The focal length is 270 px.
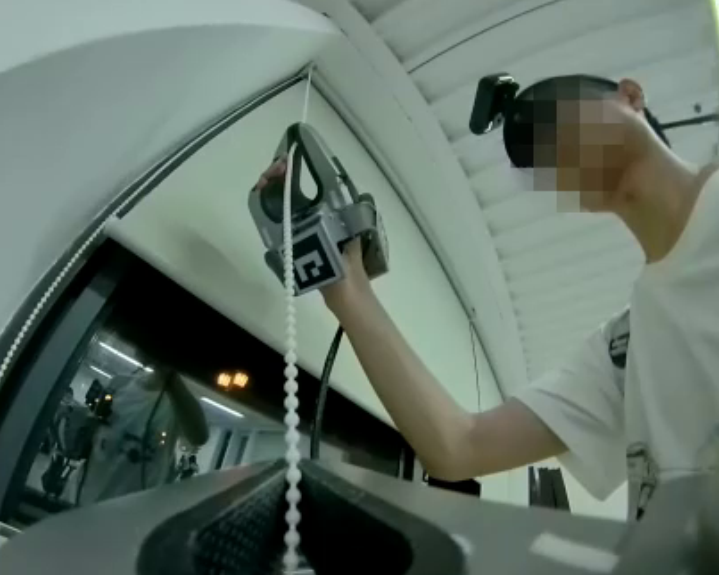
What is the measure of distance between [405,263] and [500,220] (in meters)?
0.973

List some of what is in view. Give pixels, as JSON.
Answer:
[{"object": "chain", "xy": [293, 397]}]

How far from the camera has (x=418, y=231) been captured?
135.8cm

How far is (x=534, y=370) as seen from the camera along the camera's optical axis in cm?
273.8

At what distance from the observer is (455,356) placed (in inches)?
49.71

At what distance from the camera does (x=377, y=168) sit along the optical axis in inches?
45.85

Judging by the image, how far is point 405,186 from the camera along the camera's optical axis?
123.3cm

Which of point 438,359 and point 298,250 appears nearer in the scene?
point 298,250

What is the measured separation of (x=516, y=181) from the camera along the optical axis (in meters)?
1.464

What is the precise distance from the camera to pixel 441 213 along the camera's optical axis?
1.356 m

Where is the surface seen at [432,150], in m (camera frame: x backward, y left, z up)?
(-1.211, -0.342, 0.614)

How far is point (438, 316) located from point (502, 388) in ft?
6.456

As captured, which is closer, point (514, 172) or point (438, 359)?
point (438, 359)

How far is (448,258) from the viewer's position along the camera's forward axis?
150.1cm

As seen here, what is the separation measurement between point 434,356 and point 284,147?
2.882 ft

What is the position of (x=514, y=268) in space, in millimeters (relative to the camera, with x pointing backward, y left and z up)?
(-1871, -1086, 153)

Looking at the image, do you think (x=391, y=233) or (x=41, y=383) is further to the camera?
(x=391, y=233)
